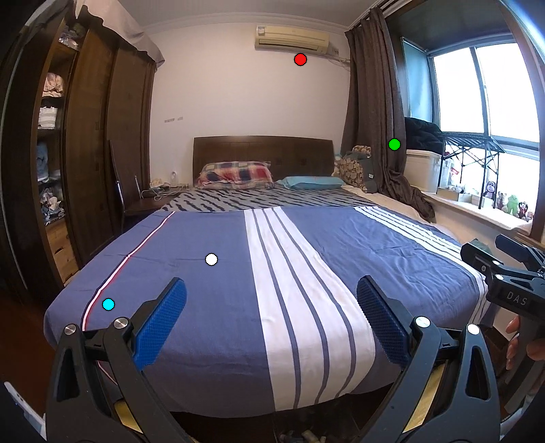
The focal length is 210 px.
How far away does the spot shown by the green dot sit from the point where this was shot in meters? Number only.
1.456
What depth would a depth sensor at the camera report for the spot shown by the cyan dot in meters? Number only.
0.324
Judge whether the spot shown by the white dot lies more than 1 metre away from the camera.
No
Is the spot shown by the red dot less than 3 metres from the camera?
Yes
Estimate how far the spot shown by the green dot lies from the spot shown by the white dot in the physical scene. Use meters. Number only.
1.653
